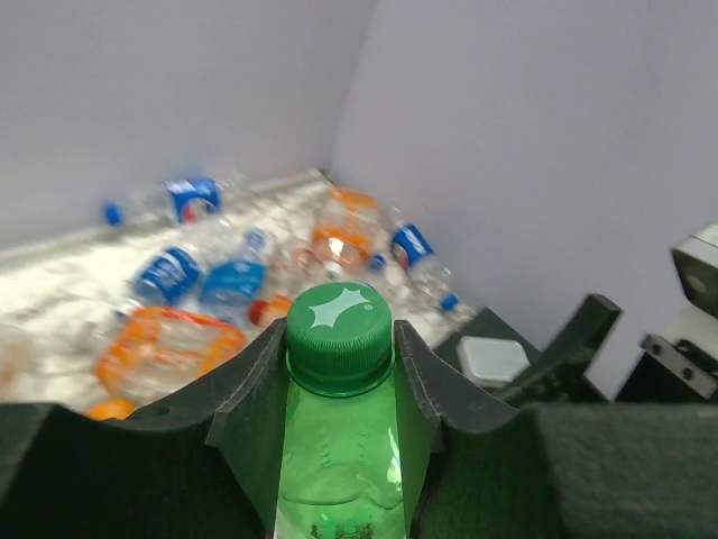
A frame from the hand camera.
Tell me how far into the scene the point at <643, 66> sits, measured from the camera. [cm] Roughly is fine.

53 centimeters

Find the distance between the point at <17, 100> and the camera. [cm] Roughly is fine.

49 centimeters

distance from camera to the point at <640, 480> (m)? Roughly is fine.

0.03 meters

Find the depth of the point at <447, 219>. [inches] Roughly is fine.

32 inches

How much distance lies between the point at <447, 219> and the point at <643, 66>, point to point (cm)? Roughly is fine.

37 centimeters

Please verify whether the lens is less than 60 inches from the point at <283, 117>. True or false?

true

